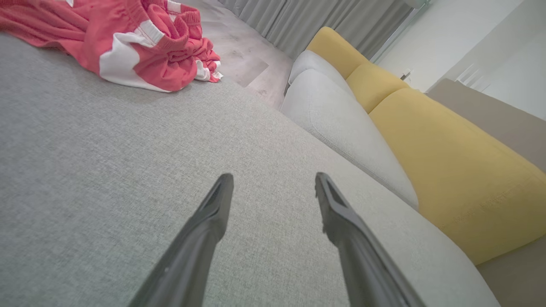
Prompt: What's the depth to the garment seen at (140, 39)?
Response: 19.9 cm

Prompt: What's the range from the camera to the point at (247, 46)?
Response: 225.4 cm

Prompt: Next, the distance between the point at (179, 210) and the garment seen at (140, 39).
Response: 17.3 cm

